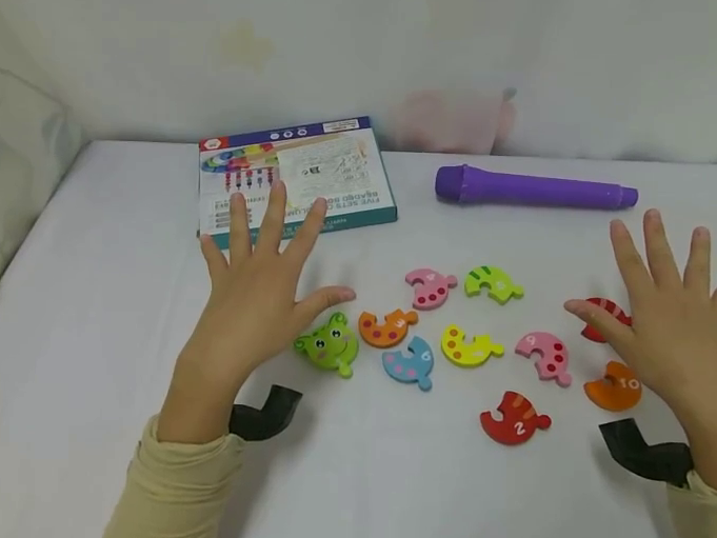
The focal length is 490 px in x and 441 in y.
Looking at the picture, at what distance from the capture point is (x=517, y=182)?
1.858 ft

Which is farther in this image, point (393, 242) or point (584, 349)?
point (393, 242)

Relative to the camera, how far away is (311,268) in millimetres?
575

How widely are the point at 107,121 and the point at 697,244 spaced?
2.267 feet

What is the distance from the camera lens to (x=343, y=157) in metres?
0.604

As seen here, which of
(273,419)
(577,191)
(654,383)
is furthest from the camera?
(577,191)

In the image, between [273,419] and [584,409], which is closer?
[273,419]

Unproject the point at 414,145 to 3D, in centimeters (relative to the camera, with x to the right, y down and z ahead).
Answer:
(7.7, -18.8, 66.3)

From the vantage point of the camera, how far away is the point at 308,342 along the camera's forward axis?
0.508 meters

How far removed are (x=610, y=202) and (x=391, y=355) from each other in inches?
12.86

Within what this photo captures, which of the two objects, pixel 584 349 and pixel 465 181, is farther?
pixel 465 181

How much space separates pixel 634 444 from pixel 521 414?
0.106 m

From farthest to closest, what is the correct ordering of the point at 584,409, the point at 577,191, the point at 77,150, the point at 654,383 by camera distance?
the point at 77,150 > the point at 577,191 > the point at 584,409 > the point at 654,383

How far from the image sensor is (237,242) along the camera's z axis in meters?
0.410

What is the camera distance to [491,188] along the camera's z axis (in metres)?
0.567

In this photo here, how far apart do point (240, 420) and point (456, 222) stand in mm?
331

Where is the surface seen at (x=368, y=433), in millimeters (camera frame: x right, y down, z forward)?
(10, 165, 465)

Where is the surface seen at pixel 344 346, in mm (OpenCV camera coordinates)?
(-14, 85, 505)

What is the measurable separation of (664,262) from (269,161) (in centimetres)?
44.7

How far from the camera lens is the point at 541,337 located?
1.632 ft

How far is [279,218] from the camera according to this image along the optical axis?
0.414 m

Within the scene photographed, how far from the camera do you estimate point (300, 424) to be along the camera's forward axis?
47.1cm

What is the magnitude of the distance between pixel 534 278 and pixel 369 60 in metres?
0.330
